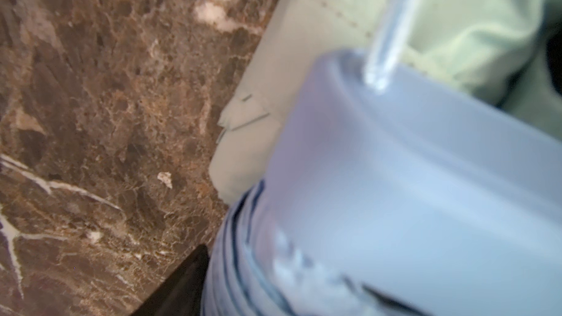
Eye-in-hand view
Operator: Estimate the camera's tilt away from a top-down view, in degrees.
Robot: 32
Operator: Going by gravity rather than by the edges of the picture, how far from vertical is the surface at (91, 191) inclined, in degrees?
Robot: 90
